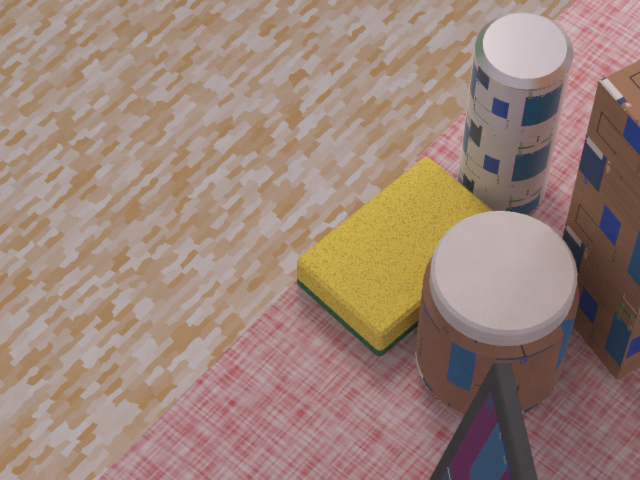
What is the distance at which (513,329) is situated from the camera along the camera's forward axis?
889mm

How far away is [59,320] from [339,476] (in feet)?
3.727

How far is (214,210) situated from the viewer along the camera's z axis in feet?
6.971

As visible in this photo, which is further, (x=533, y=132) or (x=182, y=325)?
(x=182, y=325)

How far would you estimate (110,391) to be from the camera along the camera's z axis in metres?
1.990

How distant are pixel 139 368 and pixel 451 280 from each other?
1.143 meters

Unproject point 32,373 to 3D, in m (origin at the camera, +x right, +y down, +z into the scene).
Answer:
(-0.328, 0.152, 2.002)

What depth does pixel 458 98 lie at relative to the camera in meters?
2.220

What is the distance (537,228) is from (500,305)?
0.171ft

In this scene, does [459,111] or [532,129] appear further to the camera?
[459,111]

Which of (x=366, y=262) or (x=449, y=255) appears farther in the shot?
(x=366, y=262)

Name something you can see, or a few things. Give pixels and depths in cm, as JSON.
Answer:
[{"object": "can", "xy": [514, 110], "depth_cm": 94.5}]

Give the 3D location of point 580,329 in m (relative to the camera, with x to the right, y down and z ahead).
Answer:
(0.147, 0.051, 0.993)

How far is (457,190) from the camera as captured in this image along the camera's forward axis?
3.344 ft

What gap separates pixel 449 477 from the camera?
0.810 m

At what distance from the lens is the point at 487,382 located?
75.8 cm

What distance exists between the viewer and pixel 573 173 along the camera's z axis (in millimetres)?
1058

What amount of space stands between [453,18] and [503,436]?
159.9 cm
